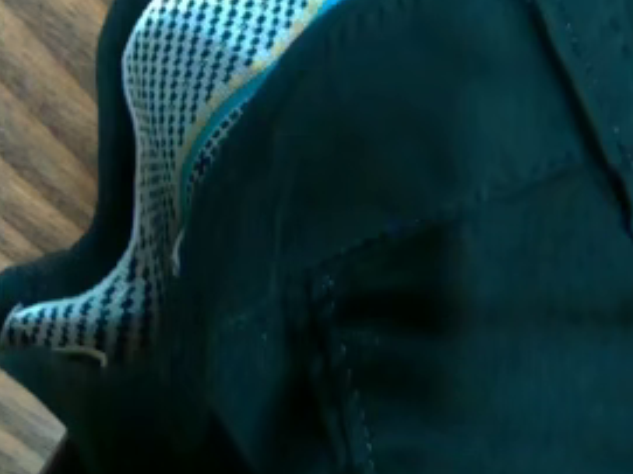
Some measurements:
Query: Which is farther away in this picture, the spot at pixel <176, 456> or the spot at pixel <31, 274>?
Result: The spot at pixel <31, 274>
Query: Estimate depth: the spot at pixel <613, 68>.
Result: ~4.8 inches
Query: Do you think the spot at pixel <145, 54> or the spot at pixel <442, 192> is closer to the camera?
Result: The spot at pixel <145, 54>
Query: Need depth of the spot at pixel <451, 328> from the camera.
Result: ~5.3 inches
Query: depth of the spot at pixel <578, 43>
Result: ~4.6 inches
